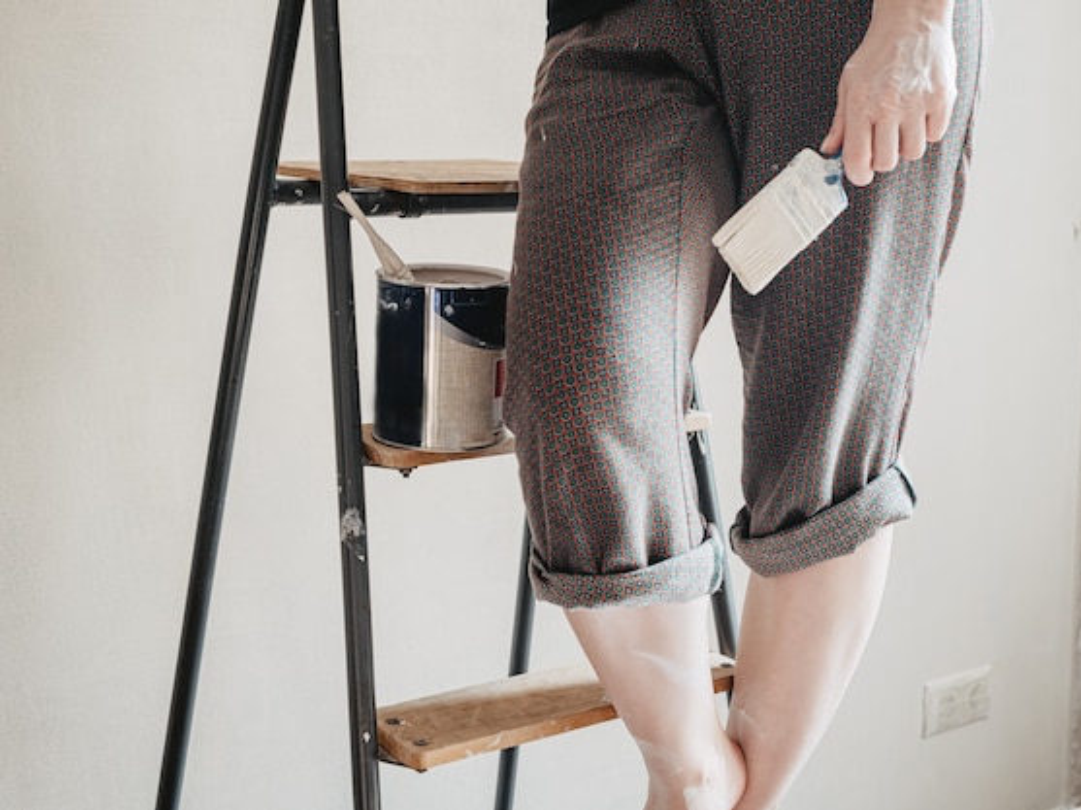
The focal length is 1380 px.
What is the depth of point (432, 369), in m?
0.970
